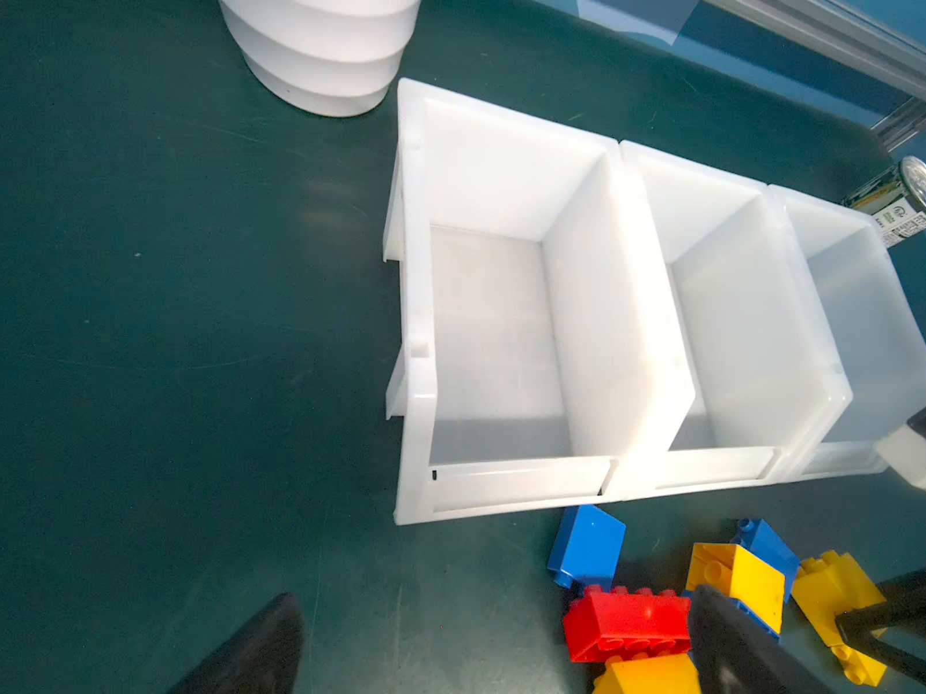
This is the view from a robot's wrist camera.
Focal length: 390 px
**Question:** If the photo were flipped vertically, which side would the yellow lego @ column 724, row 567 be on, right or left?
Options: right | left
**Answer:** right

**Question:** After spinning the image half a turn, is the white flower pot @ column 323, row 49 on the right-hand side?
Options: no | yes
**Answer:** yes

